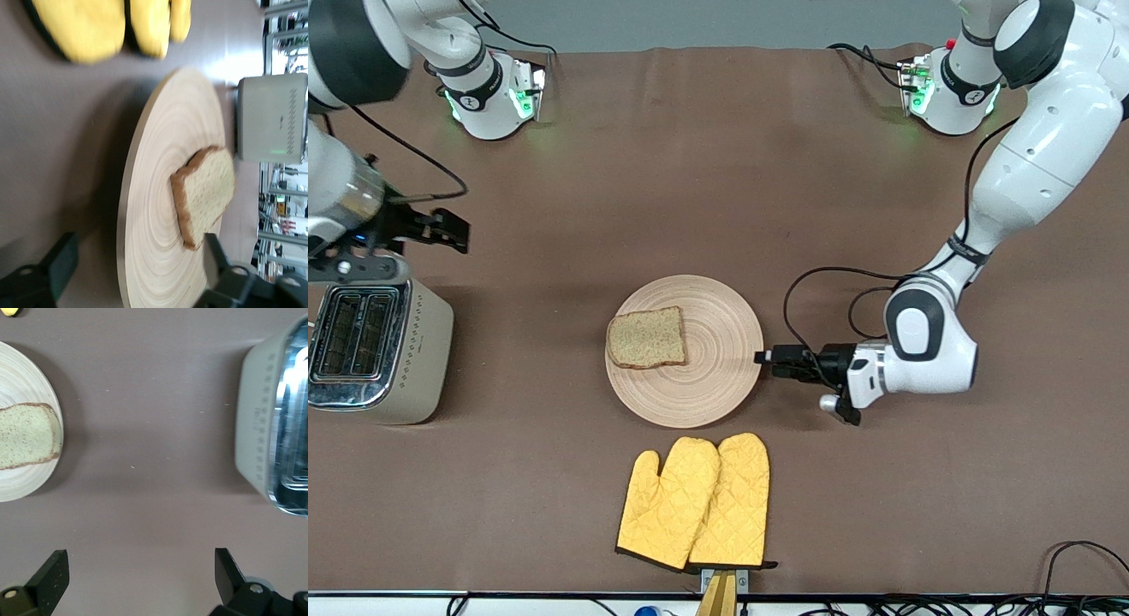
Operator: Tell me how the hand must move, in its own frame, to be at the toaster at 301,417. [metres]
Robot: right by 0.182; up by 0.098; forward by 0.139
